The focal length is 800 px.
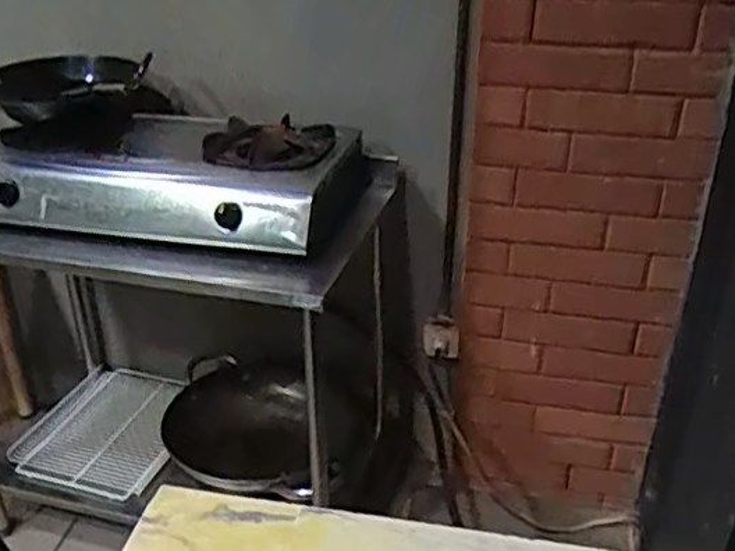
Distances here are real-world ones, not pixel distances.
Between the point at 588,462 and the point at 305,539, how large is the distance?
103.5cm

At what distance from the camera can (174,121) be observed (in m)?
1.50

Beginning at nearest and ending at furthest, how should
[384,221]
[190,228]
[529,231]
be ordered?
[190,228] < [529,231] < [384,221]

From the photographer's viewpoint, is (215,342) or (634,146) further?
(215,342)

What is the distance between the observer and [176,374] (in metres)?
1.81

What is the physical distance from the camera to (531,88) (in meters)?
1.22

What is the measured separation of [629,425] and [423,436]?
0.44 metres

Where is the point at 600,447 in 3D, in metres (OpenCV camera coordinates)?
(0.435, 0.321, 1.512)

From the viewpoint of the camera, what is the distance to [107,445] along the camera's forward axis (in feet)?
5.68

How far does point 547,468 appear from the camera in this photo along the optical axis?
1.56 meters

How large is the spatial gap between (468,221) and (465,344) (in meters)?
0.26

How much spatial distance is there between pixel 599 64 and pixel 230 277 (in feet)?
2.08

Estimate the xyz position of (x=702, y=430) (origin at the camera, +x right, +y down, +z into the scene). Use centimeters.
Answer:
(57.6, 26.8, 140.1)

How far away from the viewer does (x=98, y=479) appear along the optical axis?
162.8 cm

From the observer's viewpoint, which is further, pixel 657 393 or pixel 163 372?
pixel 163 372

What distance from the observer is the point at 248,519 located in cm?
63.6

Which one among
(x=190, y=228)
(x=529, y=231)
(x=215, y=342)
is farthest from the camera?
(x=215, y=342)

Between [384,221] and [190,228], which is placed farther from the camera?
[384,221]

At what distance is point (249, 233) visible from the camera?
1.26 metres

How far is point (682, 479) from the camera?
144.7cm

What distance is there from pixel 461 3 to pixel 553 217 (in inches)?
15.06

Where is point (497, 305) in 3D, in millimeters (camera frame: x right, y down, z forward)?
(239, 55, 1484)

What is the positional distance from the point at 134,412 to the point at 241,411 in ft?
0.92
